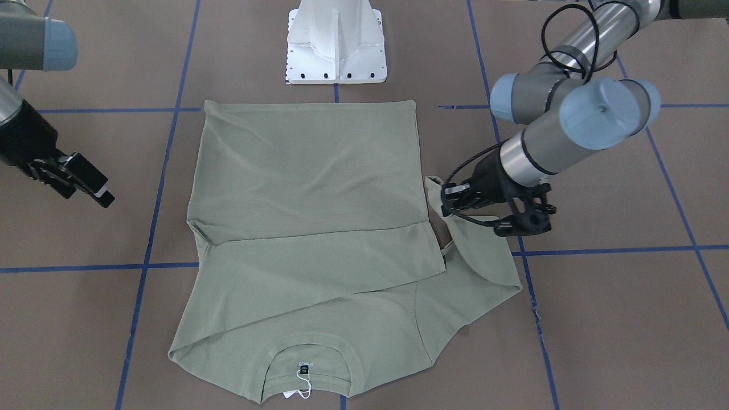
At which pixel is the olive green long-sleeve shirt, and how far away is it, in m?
(322, 272), 0.815 m
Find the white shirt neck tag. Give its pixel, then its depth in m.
(303, 373), 0.735 m
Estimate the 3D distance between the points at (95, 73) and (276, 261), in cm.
71.1
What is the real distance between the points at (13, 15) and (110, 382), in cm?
61.3
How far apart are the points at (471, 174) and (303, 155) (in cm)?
40.3
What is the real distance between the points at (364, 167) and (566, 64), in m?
0.47
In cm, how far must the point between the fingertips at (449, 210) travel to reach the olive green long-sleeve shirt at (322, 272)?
29.0
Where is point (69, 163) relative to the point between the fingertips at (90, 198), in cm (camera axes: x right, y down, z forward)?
4.3, -4.5, -10.2
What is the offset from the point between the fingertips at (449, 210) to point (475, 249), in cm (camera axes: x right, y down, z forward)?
8.4, 8.4, 12.8
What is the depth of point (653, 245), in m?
0.88
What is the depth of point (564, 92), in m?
0.55
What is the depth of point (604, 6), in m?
0.68
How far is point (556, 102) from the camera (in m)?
0.56
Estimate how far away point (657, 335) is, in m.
0.80
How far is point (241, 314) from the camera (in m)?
0.78
